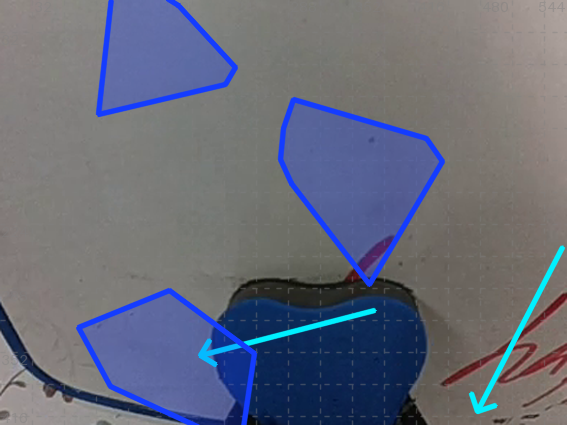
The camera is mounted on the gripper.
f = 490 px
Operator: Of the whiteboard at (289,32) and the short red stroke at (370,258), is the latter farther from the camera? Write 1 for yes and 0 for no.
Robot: 1
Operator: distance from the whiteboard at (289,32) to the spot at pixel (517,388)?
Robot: around 11.4 cm
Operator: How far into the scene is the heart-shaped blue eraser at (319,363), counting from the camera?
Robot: around 8.3 cm
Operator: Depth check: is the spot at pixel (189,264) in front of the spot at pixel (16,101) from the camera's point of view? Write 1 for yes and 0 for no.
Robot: 0
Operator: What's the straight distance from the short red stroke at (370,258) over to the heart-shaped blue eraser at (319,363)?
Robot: around 2.1 cm
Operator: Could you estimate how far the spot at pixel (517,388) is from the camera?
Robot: around 12.1 cm
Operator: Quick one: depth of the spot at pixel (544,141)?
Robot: around 6.9 cm
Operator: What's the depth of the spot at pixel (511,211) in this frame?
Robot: around 7.8 cm
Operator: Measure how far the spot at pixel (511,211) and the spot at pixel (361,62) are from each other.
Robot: around 3.8 cm
